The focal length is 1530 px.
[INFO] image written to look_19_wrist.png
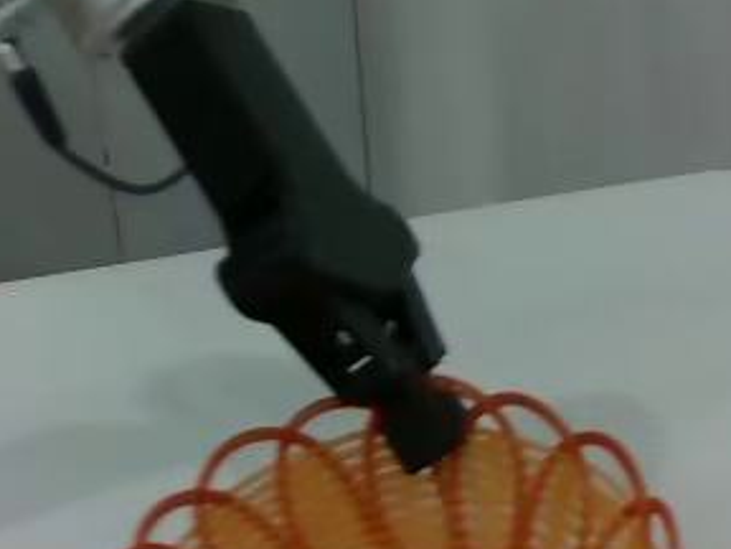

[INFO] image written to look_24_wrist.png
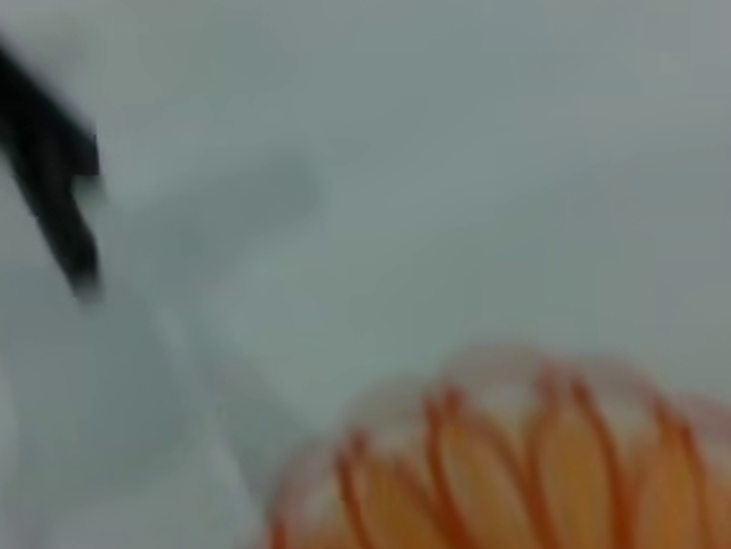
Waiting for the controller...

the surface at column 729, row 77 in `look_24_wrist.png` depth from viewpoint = 0.564 metres
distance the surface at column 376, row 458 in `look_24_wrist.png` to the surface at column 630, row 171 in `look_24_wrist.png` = 0.200 metres
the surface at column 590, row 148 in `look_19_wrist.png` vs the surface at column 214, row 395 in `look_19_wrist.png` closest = the surface at column 214, row 395 in `look_19_wrist.png`
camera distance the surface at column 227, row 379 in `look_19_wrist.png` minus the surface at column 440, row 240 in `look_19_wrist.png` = -0.136 metres
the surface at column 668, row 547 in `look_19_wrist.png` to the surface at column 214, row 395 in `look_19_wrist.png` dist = 0.207 metres
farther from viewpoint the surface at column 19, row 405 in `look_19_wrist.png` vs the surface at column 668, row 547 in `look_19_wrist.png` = the surface at column 19, row 405 in `look_19_wrist.png`
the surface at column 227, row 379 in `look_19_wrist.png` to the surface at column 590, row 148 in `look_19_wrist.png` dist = 0.651 metres
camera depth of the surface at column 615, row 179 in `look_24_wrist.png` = 0.531 metres
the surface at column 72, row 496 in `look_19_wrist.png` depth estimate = 0.562 metres
